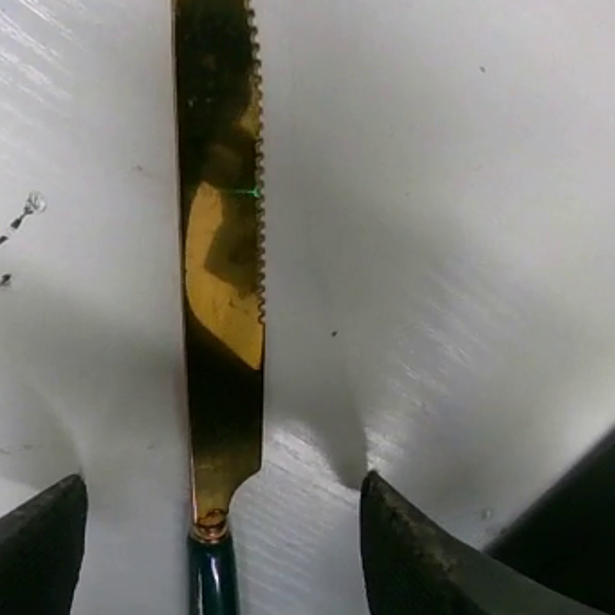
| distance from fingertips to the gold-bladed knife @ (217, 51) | 8 cm |
